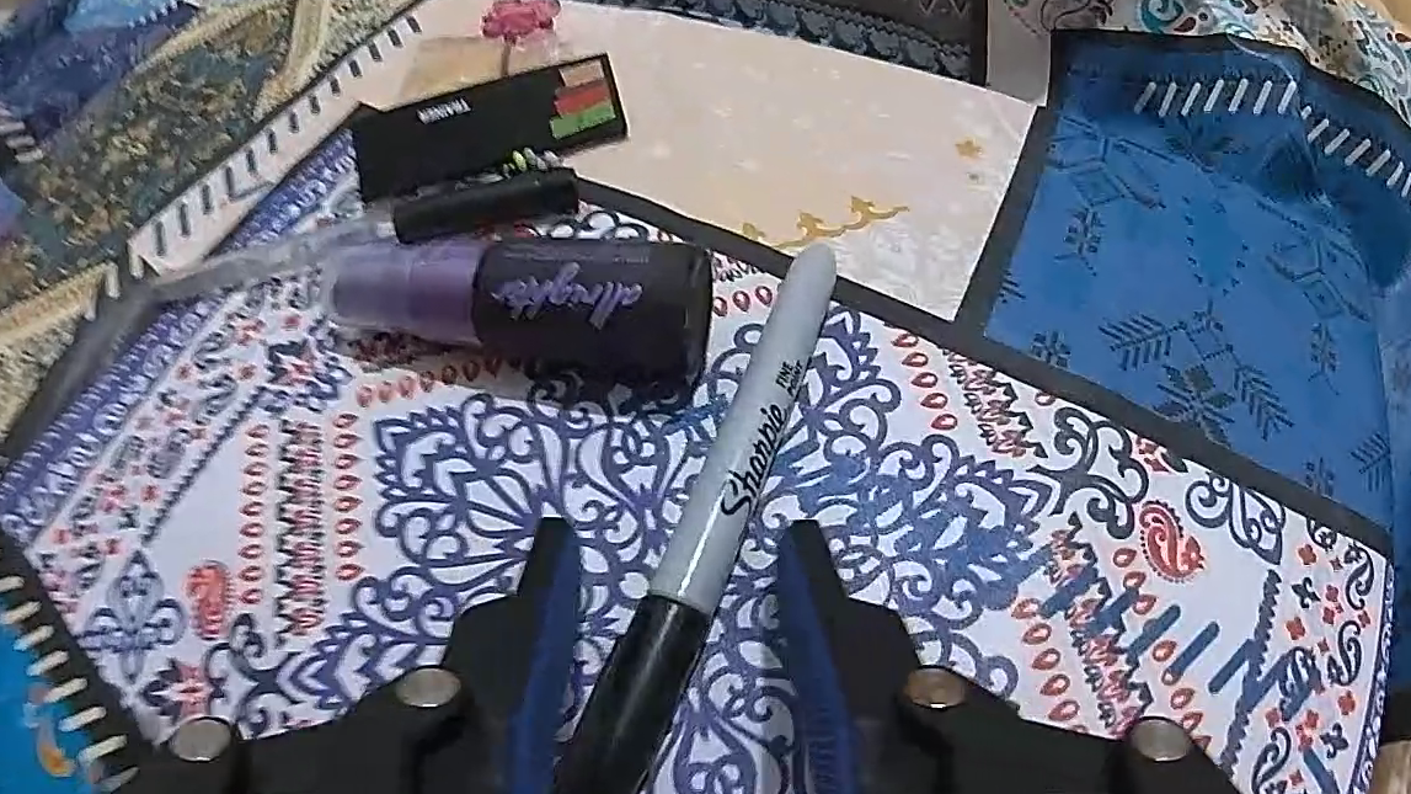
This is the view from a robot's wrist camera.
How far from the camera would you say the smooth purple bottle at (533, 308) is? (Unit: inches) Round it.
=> 6
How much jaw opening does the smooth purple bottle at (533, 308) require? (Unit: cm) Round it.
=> 2
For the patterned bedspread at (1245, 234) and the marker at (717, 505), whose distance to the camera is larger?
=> patterned bedspread
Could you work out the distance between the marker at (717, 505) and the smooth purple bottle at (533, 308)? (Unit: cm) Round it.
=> 5
